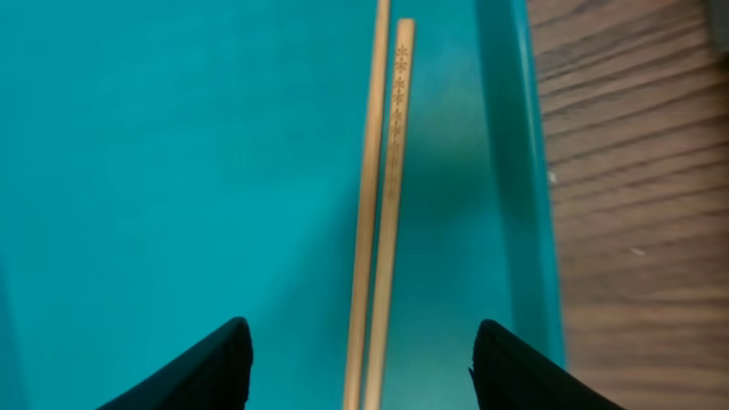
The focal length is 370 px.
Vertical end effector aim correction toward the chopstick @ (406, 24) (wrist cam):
up
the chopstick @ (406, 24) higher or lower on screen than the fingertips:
higher
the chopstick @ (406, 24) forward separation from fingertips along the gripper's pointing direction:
4 inches
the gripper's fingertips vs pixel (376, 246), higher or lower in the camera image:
lower
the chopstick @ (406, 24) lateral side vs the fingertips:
right
